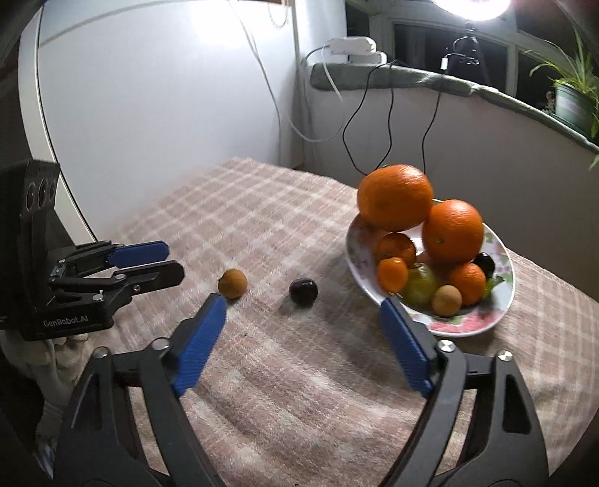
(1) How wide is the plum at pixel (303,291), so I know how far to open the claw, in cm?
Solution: 2.5 cm
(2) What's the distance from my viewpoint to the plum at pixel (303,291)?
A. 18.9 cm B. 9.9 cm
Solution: A
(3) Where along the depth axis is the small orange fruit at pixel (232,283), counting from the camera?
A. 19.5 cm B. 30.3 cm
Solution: A
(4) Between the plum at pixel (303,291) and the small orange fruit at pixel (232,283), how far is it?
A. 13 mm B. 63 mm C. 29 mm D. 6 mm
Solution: B
